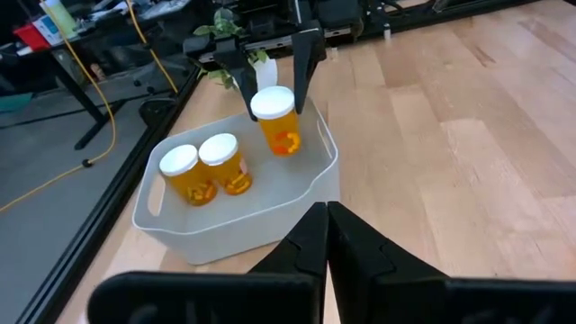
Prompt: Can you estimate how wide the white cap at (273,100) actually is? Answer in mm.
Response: Approx. 46 millimetres

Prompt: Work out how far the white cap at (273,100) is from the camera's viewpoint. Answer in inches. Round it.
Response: Approx. 12 inches

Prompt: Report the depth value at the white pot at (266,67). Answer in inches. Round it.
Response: Approx. 19 inches

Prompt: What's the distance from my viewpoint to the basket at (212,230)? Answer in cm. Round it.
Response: Approx. 26 centimetres

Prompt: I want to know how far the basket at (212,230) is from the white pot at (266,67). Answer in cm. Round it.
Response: Approx. 32 centimetres

